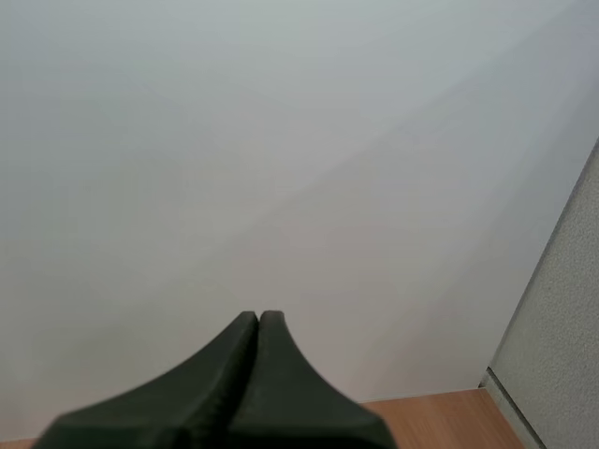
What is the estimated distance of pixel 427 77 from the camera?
339 mm

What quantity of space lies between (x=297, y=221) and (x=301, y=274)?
7.5cm

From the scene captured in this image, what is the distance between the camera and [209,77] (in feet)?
1.01

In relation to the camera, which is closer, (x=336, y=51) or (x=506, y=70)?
(x=336, y=51)

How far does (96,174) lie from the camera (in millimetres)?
336

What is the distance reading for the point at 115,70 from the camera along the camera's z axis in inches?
11.57

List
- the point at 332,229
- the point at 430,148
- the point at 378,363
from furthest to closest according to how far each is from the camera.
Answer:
the point at 378,363
the point at 332,229
the point at 430,148

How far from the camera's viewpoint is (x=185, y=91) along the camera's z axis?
1.020 feet

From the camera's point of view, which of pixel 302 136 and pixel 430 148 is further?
pixel 430 148

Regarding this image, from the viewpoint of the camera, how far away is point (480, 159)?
0.40 metres

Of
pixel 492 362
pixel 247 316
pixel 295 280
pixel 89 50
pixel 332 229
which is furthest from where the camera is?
pixel 492 362

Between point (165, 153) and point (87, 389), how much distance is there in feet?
1.18

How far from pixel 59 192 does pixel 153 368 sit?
264 millimetres

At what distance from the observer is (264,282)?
0.43 m

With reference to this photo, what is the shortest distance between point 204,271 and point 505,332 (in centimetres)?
47.5

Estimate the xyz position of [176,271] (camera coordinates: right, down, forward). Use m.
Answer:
(-0.141, 0.049, 0.406)

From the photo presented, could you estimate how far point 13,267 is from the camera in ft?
1.22

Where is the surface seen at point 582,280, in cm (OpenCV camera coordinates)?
(34.0, 6.3, 43.5)

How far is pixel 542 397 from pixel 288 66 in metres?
0.55

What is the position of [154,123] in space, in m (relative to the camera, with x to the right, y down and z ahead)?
(-0.131, -0.093, 0.321)

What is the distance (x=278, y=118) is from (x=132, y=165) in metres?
0.14

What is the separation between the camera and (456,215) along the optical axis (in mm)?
430

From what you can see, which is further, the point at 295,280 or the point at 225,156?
the point at 295,280
